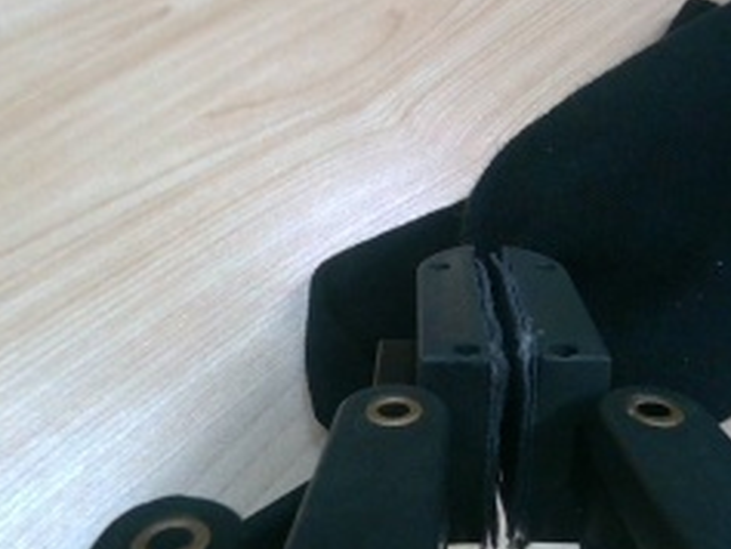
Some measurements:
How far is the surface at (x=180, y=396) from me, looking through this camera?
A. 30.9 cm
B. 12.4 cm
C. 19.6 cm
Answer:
C
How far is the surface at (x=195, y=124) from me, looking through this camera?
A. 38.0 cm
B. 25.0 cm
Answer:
B
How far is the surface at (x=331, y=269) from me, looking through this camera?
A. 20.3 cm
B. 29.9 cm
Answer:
A
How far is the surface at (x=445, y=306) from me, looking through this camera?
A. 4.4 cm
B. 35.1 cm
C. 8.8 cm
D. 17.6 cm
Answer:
C
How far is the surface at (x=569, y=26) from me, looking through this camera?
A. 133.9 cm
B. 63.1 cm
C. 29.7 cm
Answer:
C
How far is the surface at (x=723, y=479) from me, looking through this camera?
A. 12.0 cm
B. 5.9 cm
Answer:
B
